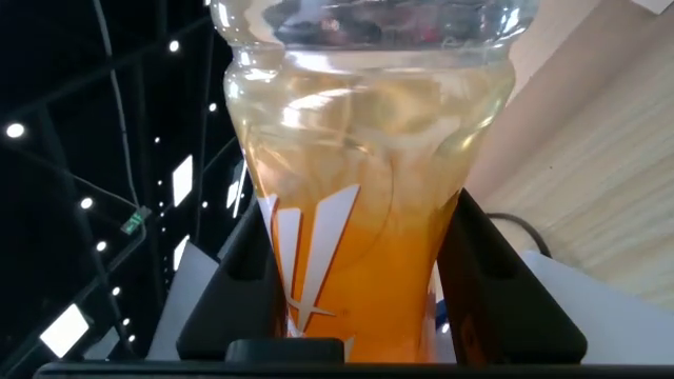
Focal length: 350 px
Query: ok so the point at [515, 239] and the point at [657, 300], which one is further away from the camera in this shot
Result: The point at [515, 239].
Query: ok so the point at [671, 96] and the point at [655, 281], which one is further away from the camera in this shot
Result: The point at [671, 96].
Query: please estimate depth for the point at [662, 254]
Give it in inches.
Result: 6.7 inches.
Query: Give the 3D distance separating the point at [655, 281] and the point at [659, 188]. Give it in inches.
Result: 2.2 inches.
